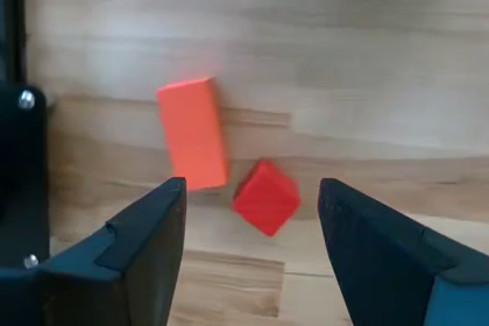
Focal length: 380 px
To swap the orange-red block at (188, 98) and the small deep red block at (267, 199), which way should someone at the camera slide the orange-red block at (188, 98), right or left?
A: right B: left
A

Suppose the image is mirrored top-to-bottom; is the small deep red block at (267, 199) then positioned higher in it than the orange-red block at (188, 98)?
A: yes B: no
A

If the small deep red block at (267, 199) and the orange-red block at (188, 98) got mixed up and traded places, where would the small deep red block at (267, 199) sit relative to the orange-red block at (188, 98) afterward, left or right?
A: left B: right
A

